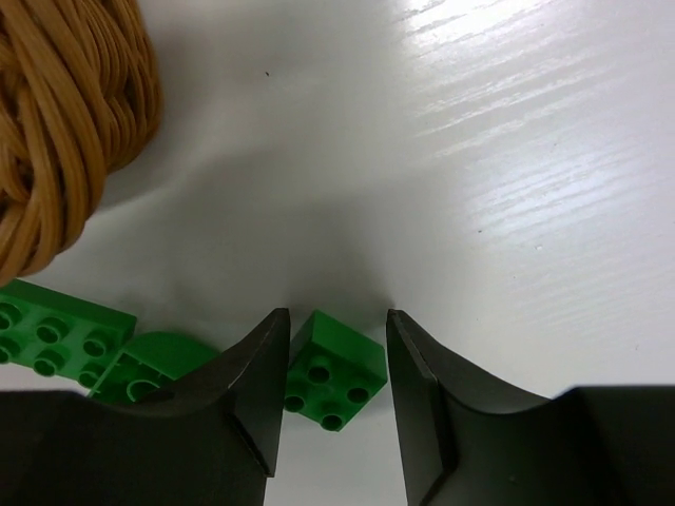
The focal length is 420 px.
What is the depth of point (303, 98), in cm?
11.8
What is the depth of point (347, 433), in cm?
17.8
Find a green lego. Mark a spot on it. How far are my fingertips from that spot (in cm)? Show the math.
Where the fingertips would meet: pixel (337, 318), depth: about 14.9 cm
Green lego: pixel (339, 366), depth: about 13.7 cm
Ahead = object depth - fingertip depth = 13.7 - 14.9 = -1.2 cm
Right of the fingertips: about 0.1 cm
Down from the fingertips: about 1.4 cm
Total distance = sqrt(ahead^2 + right^2 + down^2) = sqrt((-1.2)^2 + 0.1^2 + 1.4^2) = 1.8 cm
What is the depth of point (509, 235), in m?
0.136
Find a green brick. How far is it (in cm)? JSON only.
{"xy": [155, 358], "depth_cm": 13.8}
